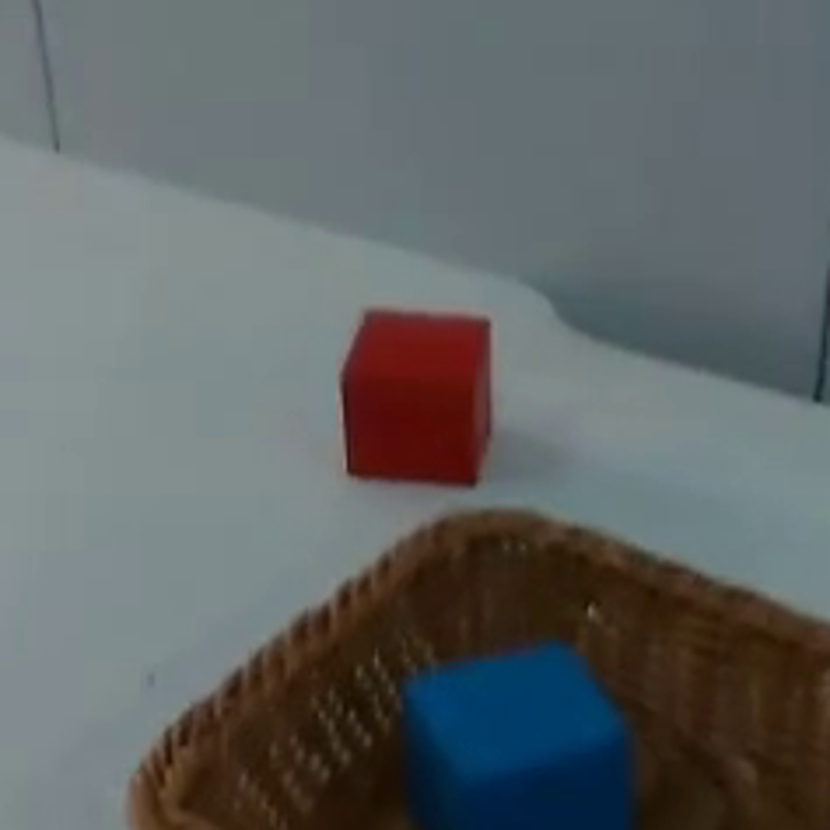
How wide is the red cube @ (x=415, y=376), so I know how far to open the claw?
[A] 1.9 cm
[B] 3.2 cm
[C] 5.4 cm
C
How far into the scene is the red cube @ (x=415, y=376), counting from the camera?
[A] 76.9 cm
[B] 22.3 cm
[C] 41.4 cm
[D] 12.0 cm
A
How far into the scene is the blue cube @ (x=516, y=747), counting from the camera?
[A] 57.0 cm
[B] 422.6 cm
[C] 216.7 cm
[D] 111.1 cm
A
